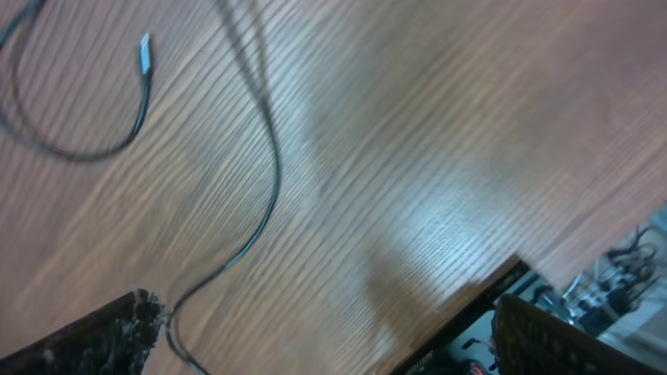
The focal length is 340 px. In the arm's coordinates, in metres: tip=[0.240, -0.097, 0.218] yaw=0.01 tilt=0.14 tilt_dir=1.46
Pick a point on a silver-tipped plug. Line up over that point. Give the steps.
Silver-tipped plug: at (144, 45)
Where the gripper would land: (327, 153)
Error right in the picture ≈ -0.159 m
Error up in the picture ≈ 0.095 m
Picture right, in the arm's axes = (cos(yaw), sin(yaw)) = (cos(0.01), sin(0.01)) = (1.000, 0.010)
Picture up, in the arm's axes = (-sin(yaw), cos(yaw)) = (-0.010, 1.000)
Move = error right × picture right + error up × picture up = -0.159 × (1.000, 0.010) + 0.095 × (-0.010, 1.000) = (-0.160, 0.093) m
Target = tip + move = (0.240, -0.097) + (-0.160, 0.093) = (0.080, -0.004) m
Distance to move = √((-0.160)² + 0.093²) = 0.185 m
Lined up before moving (within 0.02 m)? 0.185 ≥ 0.02, so no
